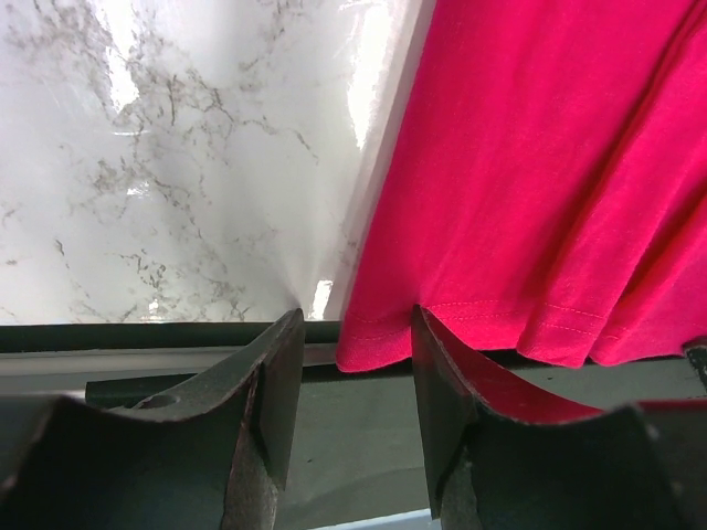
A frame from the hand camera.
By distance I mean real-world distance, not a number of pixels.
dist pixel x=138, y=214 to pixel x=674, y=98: 15.7 centimeters
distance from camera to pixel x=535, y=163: 13.4 centimeters
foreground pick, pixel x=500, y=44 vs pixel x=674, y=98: Pixel x=500, y=44
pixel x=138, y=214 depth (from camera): 11.5 centimeters
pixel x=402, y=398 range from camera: 18.9 centimeters
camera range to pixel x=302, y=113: 11.1 centimeters
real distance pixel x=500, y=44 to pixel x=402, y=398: 14.1 centimeters
